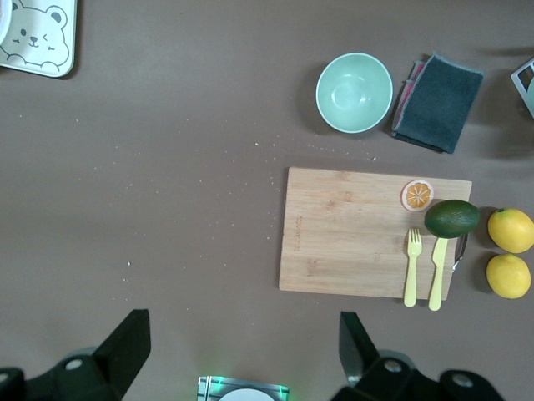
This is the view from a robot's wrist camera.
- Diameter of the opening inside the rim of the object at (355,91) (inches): 4.2
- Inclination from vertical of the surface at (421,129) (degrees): 87
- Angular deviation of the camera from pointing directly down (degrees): 13
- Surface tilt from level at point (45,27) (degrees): 3
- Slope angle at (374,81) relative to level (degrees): 51
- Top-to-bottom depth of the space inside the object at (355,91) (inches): 1.5
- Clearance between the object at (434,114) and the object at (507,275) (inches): 8.4
